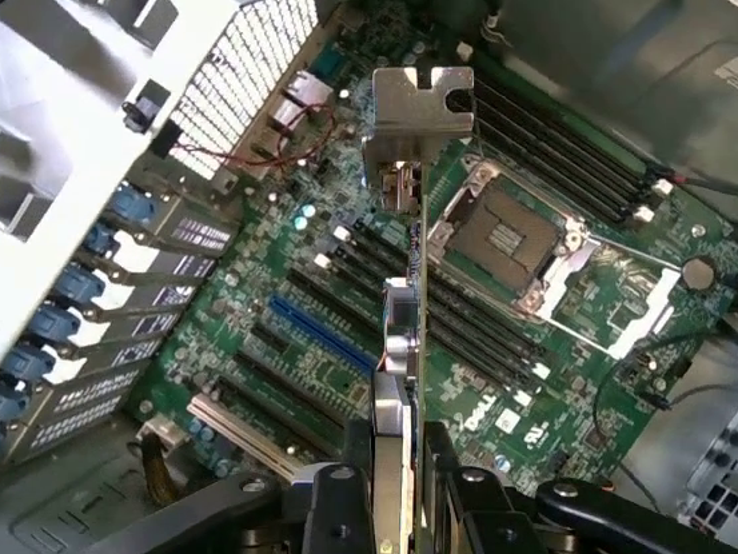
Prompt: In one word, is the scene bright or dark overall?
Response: Bright

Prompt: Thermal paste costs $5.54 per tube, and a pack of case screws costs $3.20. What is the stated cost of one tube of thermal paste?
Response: $5.54 per tube

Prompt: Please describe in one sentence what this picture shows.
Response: A black gripper holds an expansion card with a metal bracket above a green motherboard inside an open computer case.

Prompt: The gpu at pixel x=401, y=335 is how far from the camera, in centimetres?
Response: 15.3

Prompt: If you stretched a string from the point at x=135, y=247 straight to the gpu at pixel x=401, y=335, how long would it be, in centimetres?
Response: 13.9

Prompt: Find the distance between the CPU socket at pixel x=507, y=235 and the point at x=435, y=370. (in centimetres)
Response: 9.7

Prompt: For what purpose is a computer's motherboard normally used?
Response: It connects the components of a computer and allows them to communicate.

